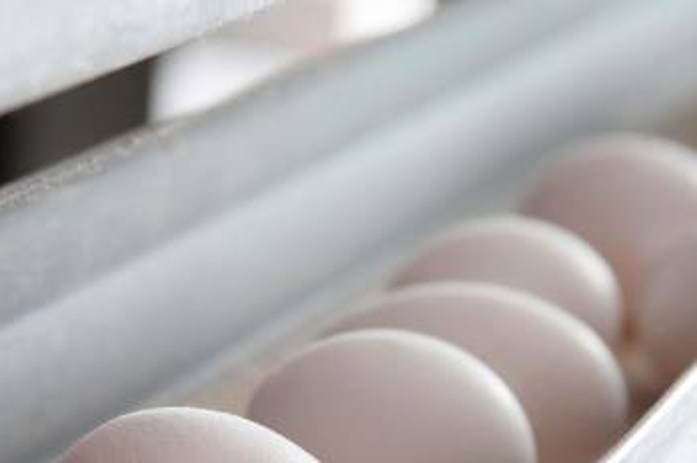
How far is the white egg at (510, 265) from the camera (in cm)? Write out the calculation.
Edges: (400, 269), (622, 330)
Real size ≈ 5.5 cm
Size in pixels = sqrt((622 - 400)^2 + (330 - 269)^2) = 230 px
Focal length ≈ 2570 px
Depth = focal length * real size / size in pixels = 2570 * 5.5 / 230 = 61.5 cm
